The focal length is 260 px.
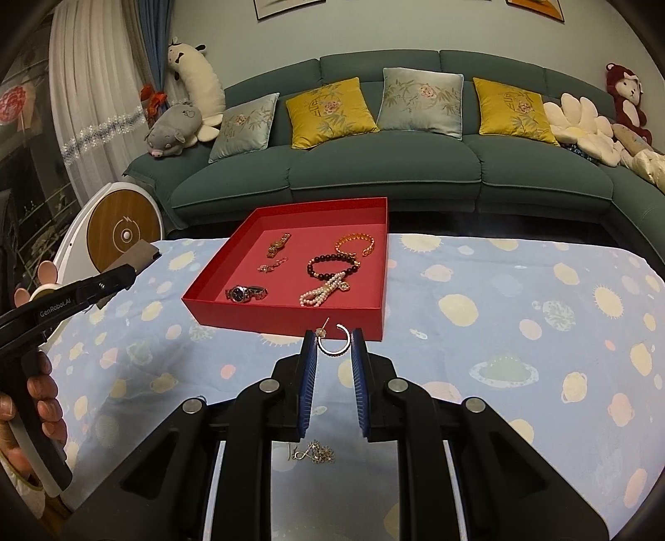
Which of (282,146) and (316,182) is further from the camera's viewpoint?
(282,146)

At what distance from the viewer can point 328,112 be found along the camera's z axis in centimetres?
104.4

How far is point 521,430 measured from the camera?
0.136 metres

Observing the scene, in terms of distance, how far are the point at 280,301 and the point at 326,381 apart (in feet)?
0.419

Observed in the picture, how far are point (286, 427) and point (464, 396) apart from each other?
18.1cm

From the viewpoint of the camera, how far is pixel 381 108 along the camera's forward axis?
3.461 feet

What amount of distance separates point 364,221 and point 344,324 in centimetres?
22.9

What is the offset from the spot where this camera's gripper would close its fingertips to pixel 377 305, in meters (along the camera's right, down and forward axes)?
(0.049, 0.002, 0.150)

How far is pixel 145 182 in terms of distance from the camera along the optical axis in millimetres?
1025

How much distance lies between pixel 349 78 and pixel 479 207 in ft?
3.273

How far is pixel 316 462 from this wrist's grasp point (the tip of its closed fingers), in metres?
0.119

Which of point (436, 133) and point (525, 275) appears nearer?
point (525, 275)

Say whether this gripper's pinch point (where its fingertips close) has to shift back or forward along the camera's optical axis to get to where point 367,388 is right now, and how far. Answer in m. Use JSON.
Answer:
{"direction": "back", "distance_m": 0.049}

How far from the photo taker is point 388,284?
0.304 m

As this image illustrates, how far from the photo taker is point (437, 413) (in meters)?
0.067

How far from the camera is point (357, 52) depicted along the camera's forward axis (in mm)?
1088

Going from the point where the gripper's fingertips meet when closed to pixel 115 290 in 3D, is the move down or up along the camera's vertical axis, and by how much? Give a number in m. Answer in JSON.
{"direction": "up", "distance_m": 0.020}

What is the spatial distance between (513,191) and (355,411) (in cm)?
85.7

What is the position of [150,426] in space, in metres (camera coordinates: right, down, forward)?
(-0.198, 0.170, 0.185)

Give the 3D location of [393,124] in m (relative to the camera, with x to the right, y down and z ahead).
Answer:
(0.283, -0.678, 1.032)

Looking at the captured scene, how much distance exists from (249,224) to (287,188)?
21.53 inches

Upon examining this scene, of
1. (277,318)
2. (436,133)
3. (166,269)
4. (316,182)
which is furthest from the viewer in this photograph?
(436,133)

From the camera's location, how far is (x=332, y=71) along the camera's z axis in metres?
1.141

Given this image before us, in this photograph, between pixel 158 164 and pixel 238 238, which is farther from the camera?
pixel 158 164

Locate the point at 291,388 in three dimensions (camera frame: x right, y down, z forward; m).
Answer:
(-0.014, 0.040, 0.080)

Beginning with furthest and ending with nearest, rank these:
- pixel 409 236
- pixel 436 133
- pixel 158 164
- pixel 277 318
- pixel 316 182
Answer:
pixel 158 164 > pixel 436 133 > pixel 316 182 > pixel 409 236 > pixel 277 318

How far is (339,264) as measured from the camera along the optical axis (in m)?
0.351
